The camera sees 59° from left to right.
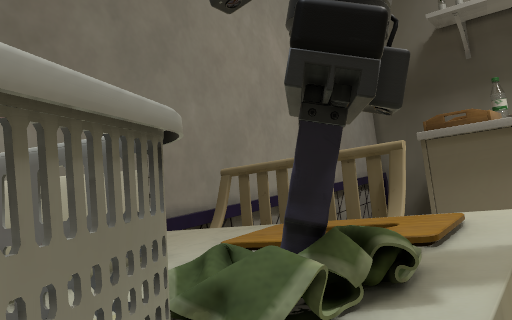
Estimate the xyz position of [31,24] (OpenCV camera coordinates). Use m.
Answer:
(-0.466, -0.282, 0.935)

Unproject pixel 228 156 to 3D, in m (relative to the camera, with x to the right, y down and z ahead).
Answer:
(-0.086, -0.011, 1.413)

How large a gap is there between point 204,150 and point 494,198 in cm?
111.6

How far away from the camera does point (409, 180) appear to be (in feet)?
7.97

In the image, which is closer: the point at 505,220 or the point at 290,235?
the point at 290,235

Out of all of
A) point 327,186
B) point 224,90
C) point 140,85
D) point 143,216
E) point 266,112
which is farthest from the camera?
point 266,112

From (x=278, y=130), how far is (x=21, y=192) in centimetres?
161.0

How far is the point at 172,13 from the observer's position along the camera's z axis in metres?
1.29

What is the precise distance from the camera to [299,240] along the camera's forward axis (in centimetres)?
26.5

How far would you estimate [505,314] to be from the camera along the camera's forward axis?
22.0 centimetres

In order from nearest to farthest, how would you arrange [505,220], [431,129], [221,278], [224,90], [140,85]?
1. [221,278]
2. [505,220]
3. [140,85]
4. [224,90]
5. [431,129]

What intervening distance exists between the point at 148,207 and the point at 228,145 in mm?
1291

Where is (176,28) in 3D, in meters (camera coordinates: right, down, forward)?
(-0.229, -0.379, 1.296)

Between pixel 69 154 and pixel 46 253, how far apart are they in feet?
0.07

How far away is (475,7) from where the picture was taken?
80.39 inches

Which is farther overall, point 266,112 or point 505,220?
point 266,112

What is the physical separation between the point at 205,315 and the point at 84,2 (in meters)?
1.02

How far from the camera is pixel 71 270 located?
0.09 m

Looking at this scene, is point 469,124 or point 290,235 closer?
point 290,235

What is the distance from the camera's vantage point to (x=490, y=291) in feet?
0.74

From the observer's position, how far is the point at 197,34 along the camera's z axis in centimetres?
137.0

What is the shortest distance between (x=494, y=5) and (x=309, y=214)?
7.234 ft

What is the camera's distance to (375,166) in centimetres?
90.6
